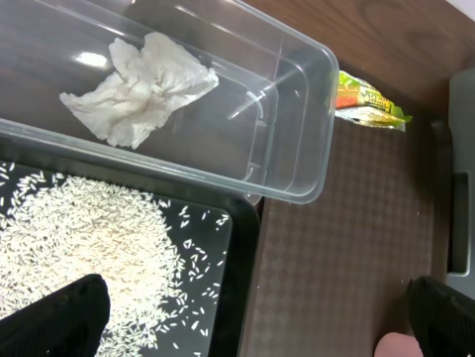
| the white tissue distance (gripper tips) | 22.7 centimeters |
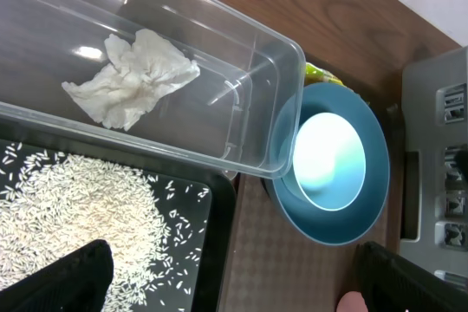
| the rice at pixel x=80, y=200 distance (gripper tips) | 21.6 centimeters |
